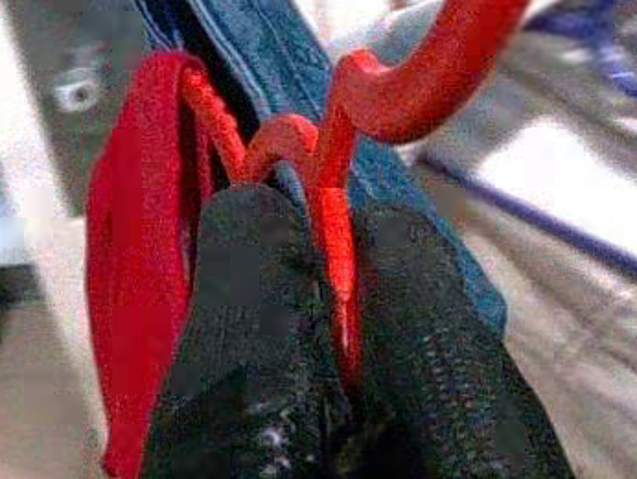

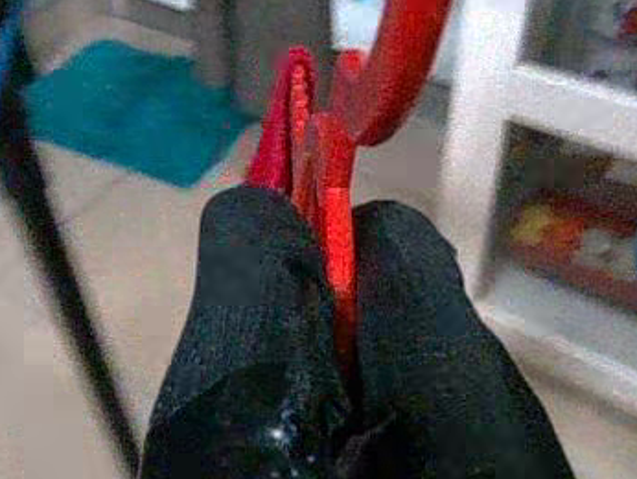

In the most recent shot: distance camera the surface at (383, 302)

0.075 m

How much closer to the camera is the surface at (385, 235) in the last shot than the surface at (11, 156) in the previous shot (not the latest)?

0.695 m

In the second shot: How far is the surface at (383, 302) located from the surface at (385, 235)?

0.011 m

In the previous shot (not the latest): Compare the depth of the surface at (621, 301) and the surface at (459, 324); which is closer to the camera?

the surface at (459, 324)

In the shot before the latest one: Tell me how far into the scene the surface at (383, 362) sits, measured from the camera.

0.068 m

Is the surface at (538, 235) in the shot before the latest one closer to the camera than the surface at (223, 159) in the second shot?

yes

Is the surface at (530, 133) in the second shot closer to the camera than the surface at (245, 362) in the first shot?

no

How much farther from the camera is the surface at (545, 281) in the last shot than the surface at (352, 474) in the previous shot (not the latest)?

0.956 m

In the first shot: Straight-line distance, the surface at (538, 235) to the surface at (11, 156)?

0.643 m

